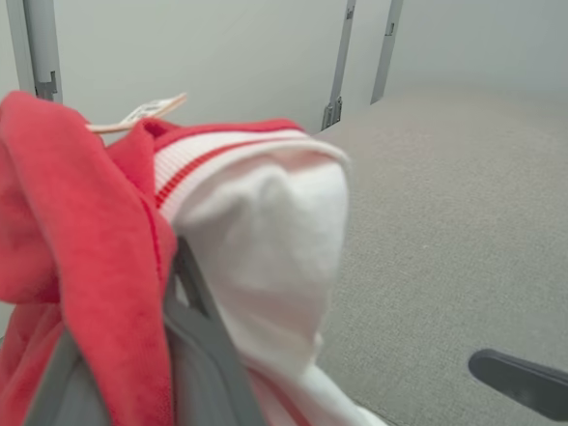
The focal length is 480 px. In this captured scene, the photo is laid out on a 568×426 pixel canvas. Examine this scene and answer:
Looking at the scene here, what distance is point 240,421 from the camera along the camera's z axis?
2.44 inches

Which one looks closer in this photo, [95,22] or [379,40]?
[95,22]

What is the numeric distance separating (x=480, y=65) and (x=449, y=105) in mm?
431

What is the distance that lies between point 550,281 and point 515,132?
43.5cm

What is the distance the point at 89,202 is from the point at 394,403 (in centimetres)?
39.5

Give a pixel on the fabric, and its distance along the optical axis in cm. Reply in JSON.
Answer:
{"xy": [49, 199], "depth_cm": 7.4}

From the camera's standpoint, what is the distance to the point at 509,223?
63.6 cm

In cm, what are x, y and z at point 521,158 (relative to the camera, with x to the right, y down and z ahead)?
(34.8, -8.2, 81.8)

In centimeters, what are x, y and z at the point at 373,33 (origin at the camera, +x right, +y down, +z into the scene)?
(25.7, -53.5, 150.6)

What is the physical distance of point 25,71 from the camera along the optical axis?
0.62 m

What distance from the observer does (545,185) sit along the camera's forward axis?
74.0 cm

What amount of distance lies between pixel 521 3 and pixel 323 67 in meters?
0.49

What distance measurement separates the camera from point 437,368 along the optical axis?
437 mm

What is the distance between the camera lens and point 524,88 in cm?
135.7

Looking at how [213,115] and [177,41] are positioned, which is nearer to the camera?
[177,41]

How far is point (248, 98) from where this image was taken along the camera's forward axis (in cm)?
118.4

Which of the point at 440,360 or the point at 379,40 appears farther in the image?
the point at 379,40

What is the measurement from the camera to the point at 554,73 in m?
1.31
